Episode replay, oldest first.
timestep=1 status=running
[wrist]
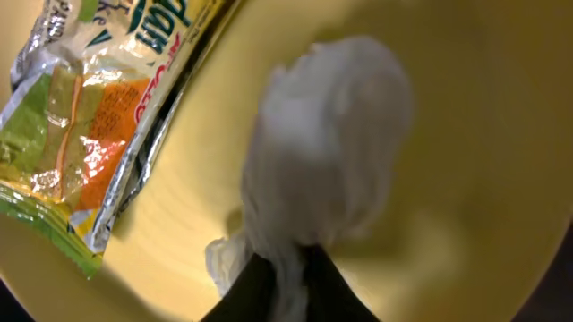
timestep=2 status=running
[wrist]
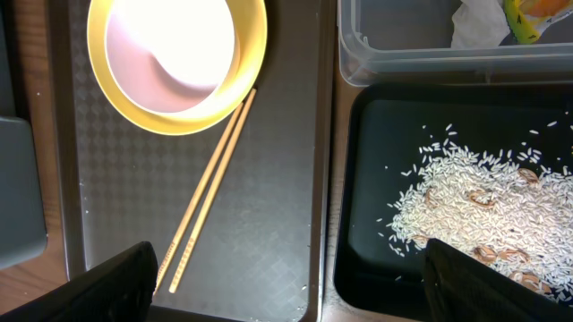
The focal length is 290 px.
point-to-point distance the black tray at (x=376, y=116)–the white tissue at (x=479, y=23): 10 centimeters
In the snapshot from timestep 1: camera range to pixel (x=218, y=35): 9 centimeters
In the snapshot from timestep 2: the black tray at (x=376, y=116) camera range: 26 centimeters
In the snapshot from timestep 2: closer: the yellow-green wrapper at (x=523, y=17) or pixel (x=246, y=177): the yellow-green wrapper at (x=523, y=17)
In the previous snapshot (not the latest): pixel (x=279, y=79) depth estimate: 9 centimeters
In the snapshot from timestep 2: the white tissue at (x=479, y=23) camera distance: 21 centimeters
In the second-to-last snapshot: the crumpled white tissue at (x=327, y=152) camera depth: 8 centimeters
